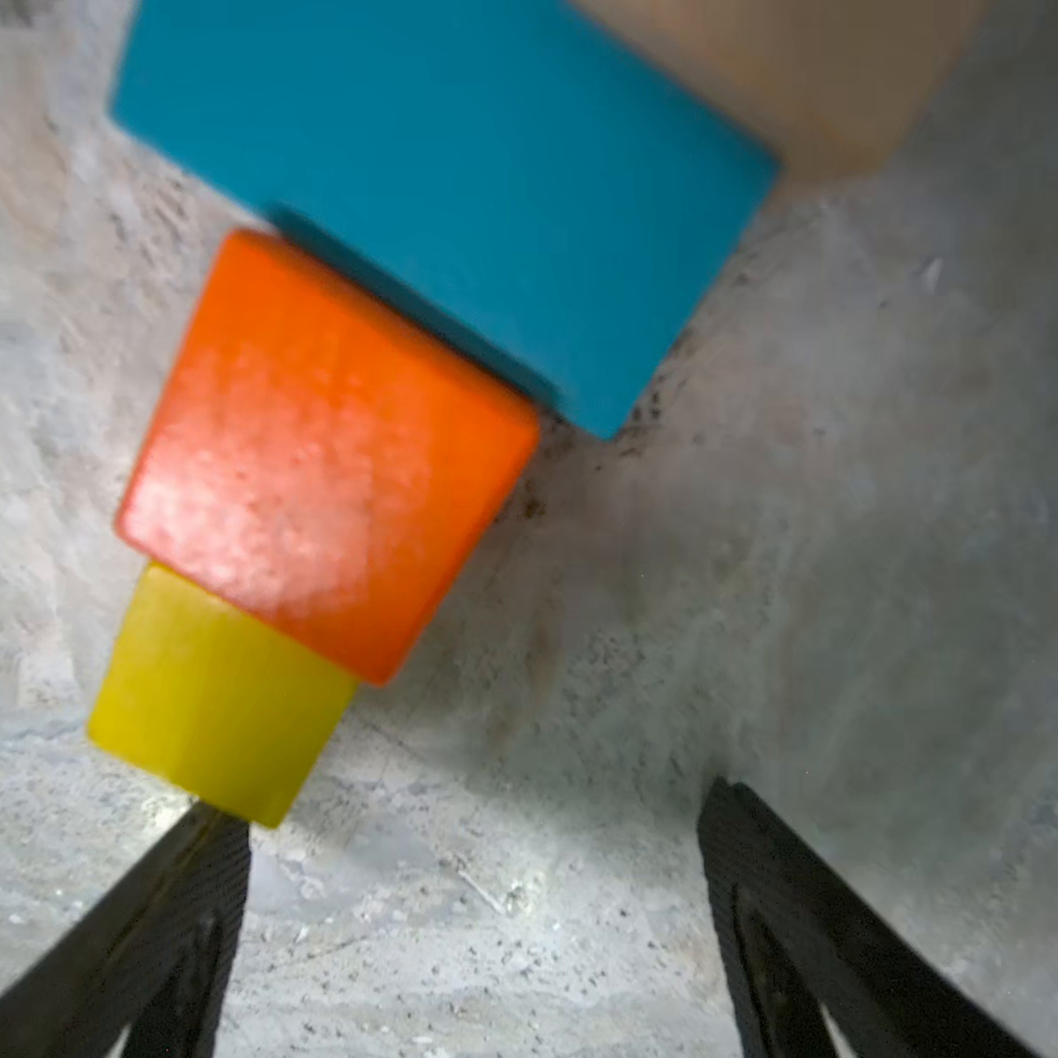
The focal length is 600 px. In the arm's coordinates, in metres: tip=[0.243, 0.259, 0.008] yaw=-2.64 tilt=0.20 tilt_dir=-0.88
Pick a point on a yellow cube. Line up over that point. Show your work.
Yellow cube: pixel (220, 703)
Going straight down, the gripper lands at: (472, 836)
Gap right in the image ≈ -0.030 m
Gap up in the image ≈ 0.035 m
Image right, in the arm's axes = (cos(yaw), sin(yaw)) = (cos(-2.64), sin(-2.64)) = (-0.877, -0.481)
Image up, in the arm's axes = (-sin(yaw), cos(yaw)) = (0.481, -0.877)
Move = gap right × image right + gap up × image up = -0.030 × (-0.877, -0.481) + 0.035 × (0.481, -0.877) = (0.043, -0.016) m
Goal = tip + move = (0.243, 0.259) + (0.043, -0.016) = (0.286, 0.243) m
Distance to move = √(0.043² + (-0.016)²) = 0.046 m
Lined up before moving (within 0.02 m)? 0.046 ≥ 0.02, so no
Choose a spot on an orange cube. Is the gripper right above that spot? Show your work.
Orange cube: pixel (339, 450)
Going straight down, the gripper lands at: (472, 836)
Gap right in the image ≈ -0.011 m
Gap up in the image ≈ 0.065 m
Image right, in the arm's axes = (cos(yaw), sin(yaw)) = (cos(-2.64), sin(-2.64)) = (-0.877, -0.481)
Image up, in the arm's axes = (-sin(yaw), cos(yaw)) = (0.481, -0.877)
Move = gap right × image right + gap up × image up = -0.011 × (-0.877, -0.481) + 0.065 × (0.481, -0.877) = (0.041, -0.052) m
Goal = tip + move = (0.243, 0.259) + (0.041, -0.052) = (0.284, 0.207) m
Distance to move = √(0.041² + (-0.052)²) = 0.066 m
Lined up (within 0.02 m)? 0.066 ≥ 0.02, so no
